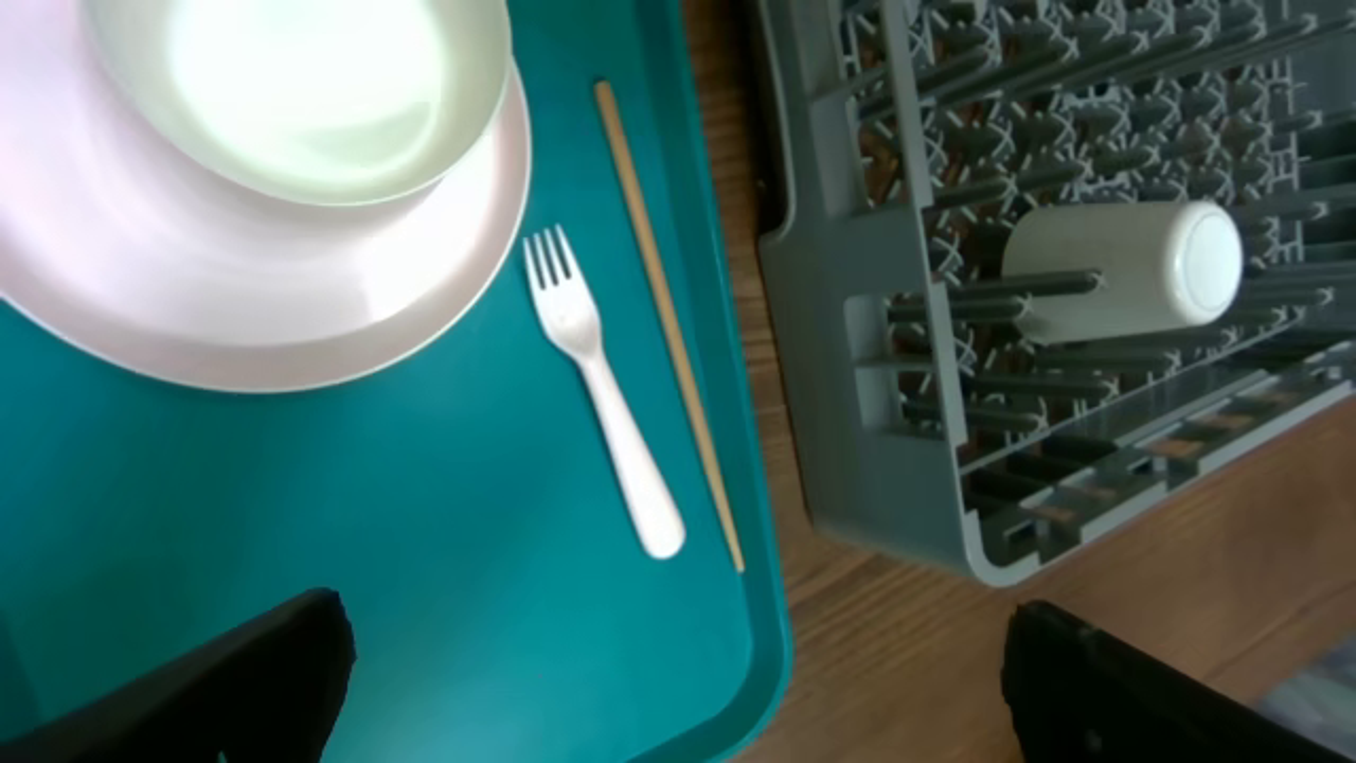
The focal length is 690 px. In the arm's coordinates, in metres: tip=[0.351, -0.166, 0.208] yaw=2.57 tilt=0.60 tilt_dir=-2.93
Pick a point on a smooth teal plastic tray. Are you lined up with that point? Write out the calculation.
Smooth teal plastic tray: pixel (407, 488)
Spot straight below the gripper: (454, 441)
Error right in the image ≈ -0.019 m
Error up in the image ≈ -0.019 m
Image right, in the arm's axes = (cos(yaw), sin(yaw)) = (cos(2.57), sin(2.57)) = (-0.841, 0.541)
Image up, in the arm's axes = (-sin(yaw), cos(yaw)) = (-0.541, -0.841)
Move = error right × image right + error up × image up = -0.019 × (-0.841, 0.541) + (-0.019) × (-0.541, -0.841) = (0.026, 0.006) m
New position = tip + move = (0.351, -0.166) + (0.026, 0.006) = (0.377, -0.160) m
Distance to move = √(0.026² + 0.006²) = 0.027 m
Lined up (within 0.02 m)? 0.027 ≥ 0.02, so no
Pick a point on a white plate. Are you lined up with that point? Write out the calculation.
White plate: pixel (227, 289)
Spot straight below the gripper: (454, 441)
Error right in the image ≈ -0.080 m
Error up in the image ≈ 0.059 m
Image right, in the arm's axes = (cos(yaw), sin(yaw)) = (cos(2.57), sin(2.57)) = (-0.841, 0.541)
Image up, in the arm's axes = (-sin(yaw), cos(yaw)) = (-0.541, -0.841)
Move = error right × image right + error up × image up = -0.080 × (-0.841, 0.541) + 0.059 × (-0.541, -0.841) = (0.035, -0.093) m
New position = tip + move = (0.351, -0.166) + (0.035, -0.093) = (0.386, -0.259) m
Distance to move = √(0.035² + (-0.093)²) = 0.099 m
Lined up (within 0.02 m)? 0.099 ≥ 0.02, so no
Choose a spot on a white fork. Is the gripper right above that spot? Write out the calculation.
White fork: pixel (566, 310)
Spot straight below the gripper: (454, 441)
Error right in the image ≈ 0.045 m
Error up in the image ≈ 0.055 m
Image right, in the arm's axes = (cos(yaw), sin(yaw)) = (cos(2.57), sin(2.57)) = (-0.841, 0.541)
Image up, in the arm's axes = (-sin(yaw), cos(yaw)) = (-0.541, -0.841)
Move = error right × image right + error up × image up = 0.045 × (-0.841, 0.541) + 0.055 × (-0.541, -0.841) = (-0.068, -0.022) m
New position = tip + move = (0.351, -0.166) + (-0.068, -0.022) = (0.283, -0.188) m
Distance to move = √((-0.068)² + (-0.022)²) = 0.071 m
Lined up (within 0.02 m)? 0.071 ≥ 0.02, so no
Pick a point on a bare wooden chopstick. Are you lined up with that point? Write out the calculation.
Bare wooden chopstick: pixel (609, 109)
Spot straight below the gripper: (454, 441)
Error right in the image ≈ 0.064 m
Error up in the image ≈ 0.144 m
Image right, in the arm's axes = (cos(yaw), sin(yaw)) = (cos(2.57), sin(2.57)) = (-0.841, 0.541)
Image up, in the arm's axes = (-sin(yaw), cos(yaw)) = (-0.541, -0.841)
Move = error right × image right + error up × image up = 0.064 × (-0.841, 0.541) + 0.144 × (-0.541, -0.841) = (-0.132, -0.086) m
New position = tip + move = (0.351, -0.166) + (-0.132, -0.086) = (0.219, -0.252) m
Distance to move = √((-0.132)² + (-0.086)²) = 0.158 m
Lined up (within 0.02 m)? 0.158 ≥ 0.02, so no
